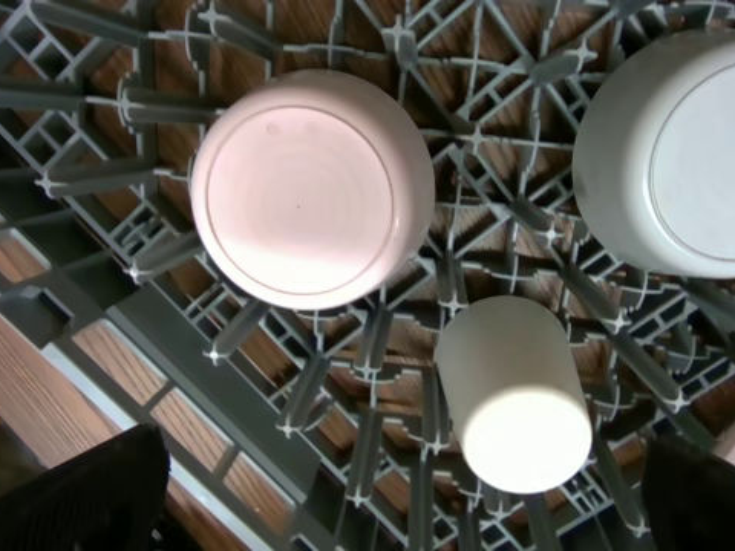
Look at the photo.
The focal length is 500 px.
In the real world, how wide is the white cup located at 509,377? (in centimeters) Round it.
Around 6 cm, I'd say.

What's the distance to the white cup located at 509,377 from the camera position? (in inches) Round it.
The white cup located at 509,377 sits about 8 in away.

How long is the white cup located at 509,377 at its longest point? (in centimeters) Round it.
It's 10 cm long.

